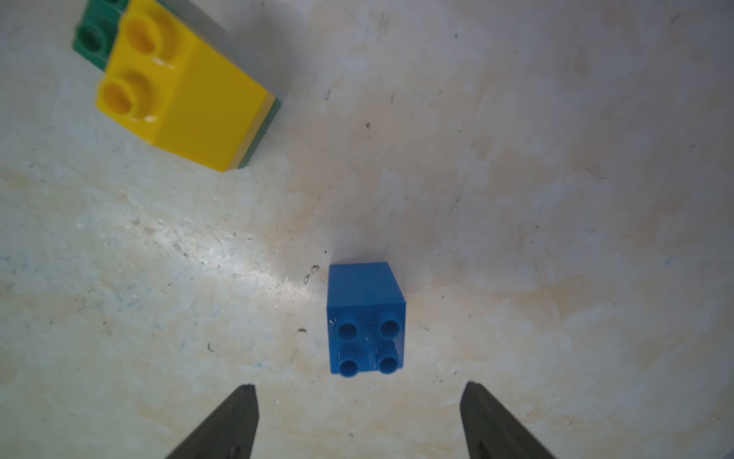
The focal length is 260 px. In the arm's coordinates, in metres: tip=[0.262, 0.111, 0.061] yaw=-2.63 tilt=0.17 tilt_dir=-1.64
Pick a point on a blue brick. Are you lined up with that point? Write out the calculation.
Blue brick: at (365, 301)
Where the gripper would land: (361, 366)
Gap right in the image ≈ 0.002 m
Gap up in the image ≈ 0.025 m
Image right, in the arm's axes = (cos(yaw), sin(yaw)) = (cos(-2.63), sin(-2.63)) = (-0.872, -0.490)
Image up, in the arm's axes = (-sin(yaw), cos(yaw)) = (0.490, -0.872)
Move = gap right × image right + gap up × image up = 0.002 × (-0.872, -0.490) + 0.025 × (0.490, -0.872) = (0.011, -0.023) m
Target = tip + move = (0.262, 0.111) + (0.011, -0.023) = (0.273, 0.088) m
Length of the move = √(0.011² + (-0.023)²) = 0.025 m
Lined up (within 0.02 m)? 0.025 ≥ 0.02, so no
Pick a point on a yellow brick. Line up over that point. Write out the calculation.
Yellow brick: at (174, 91)
Where the gripper would land: (361, 366)
Gap right in the image ≈ -0.054 m
Gap up in the image ≈ 0.093 m
Image right, in the arm's axes = (cos(yaw), sin(yaw)) = (cos(-2.63), sin(-2.63)) = (-0.872, -0.490)
Image up, in the arm's axes = (-sin(yaw), cos(yaw)) = (0.490, -0.872)
Move = gap right × image right + gap up × image up = -0.054 × (-0.872, -0.490) + 0.093 × (0.490, -0.872) = (0.093, -0.055) m
Target = tip + move = (0.262, 0.111) + (0.093, -0.055) = (0.355, 0.056) m
Length of the move = √(0.093² + (-0.055)²) = 0.108 m
Lined up already (within 0.02 m)? 0.108 ≥ 0.02, so no
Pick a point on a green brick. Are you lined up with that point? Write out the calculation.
Green brick: at (95, 34)
Where the gripper would land: (361, 366)
Gap right in the image ≈ -0.089 m
Gap up in the image ≈ 0.113 m
Image right, in the arm's axes = (cos(yaw), sin(yaw)) = (cos(-2.63), sin(-2.63)) = (-0.872, -0.490)
Image up, in the arm's axes = (-sin(yaw), cos(yaw)) = (0.490, -0.872)
Move = gap right × image right + gap up × image up = -0.089 × (-0.872, -0.490) + 0.113 × (0.490, -0.872) = (0.133, -0.055) m
Target = tip + move = (0.262, 0.111) + (0.133, -0.055) = (0.395, 0.056) m
Length of the move = √(0.133² + (-0.055)²) = 0.144 m
Lined up (within 0.02 m)? 0.144 ≥ 0.02, so no
